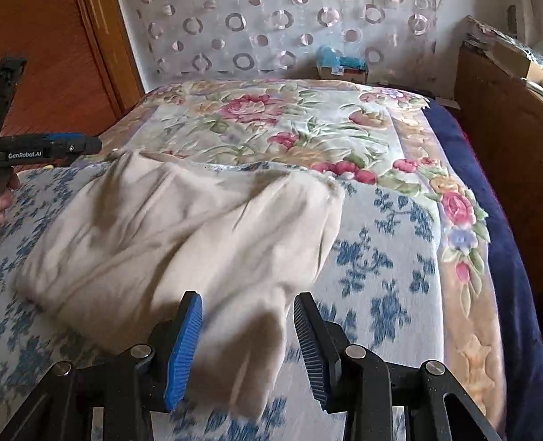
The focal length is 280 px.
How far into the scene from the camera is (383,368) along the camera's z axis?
0.071 metres

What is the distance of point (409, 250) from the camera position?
20.3 cm

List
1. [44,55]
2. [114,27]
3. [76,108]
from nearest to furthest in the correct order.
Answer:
[44,55], [76,108], [114,27]

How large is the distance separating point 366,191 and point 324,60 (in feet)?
5.538

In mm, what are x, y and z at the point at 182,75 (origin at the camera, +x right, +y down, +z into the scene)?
(-681, -1161, 1908)

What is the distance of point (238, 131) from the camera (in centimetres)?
95.4

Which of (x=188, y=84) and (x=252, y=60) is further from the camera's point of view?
(x=252, y=60)

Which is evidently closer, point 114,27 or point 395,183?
point 395,183

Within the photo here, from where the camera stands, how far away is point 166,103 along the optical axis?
3.842ft

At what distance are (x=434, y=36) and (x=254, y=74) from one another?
4.378 ft

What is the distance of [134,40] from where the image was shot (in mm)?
1685

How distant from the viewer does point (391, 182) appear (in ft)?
2.362

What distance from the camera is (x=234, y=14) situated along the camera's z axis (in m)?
1.495

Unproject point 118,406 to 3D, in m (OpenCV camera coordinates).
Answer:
(-0.037, 0.047, 0.050)

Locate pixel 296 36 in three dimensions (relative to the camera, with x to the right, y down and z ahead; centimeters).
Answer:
(19.2, -124.1, 157.5)

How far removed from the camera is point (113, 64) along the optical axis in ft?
3.394

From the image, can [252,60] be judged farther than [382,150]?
Yes

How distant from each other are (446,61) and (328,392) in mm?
2128

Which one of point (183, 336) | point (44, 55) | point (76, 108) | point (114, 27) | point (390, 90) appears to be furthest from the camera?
point (114, 27)

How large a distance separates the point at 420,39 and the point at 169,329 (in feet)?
6.714

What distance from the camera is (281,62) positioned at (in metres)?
1.728

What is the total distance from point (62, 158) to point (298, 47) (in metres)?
1.877

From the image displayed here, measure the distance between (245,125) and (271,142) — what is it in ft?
0.520
